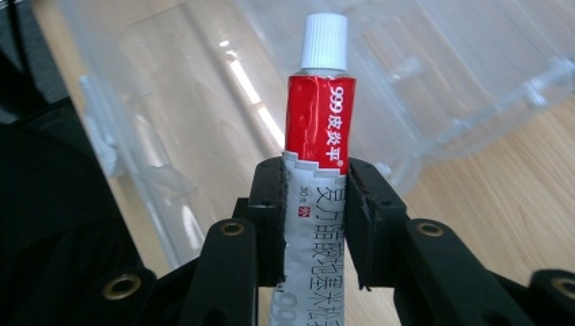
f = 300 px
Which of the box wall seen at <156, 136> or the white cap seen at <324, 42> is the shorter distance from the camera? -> The white cap sits closer.
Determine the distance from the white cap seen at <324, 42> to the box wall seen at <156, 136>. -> About 26.7 centimeters apart.
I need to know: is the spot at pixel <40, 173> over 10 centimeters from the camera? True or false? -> True.
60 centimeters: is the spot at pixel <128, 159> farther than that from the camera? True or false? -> False.
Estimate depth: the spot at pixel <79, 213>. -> Somewhere near 29.8 centimeters.
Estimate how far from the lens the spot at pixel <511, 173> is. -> Somewhere near 31.5 centimeters.
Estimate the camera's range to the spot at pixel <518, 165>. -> 31.7 centimeters from the camera.
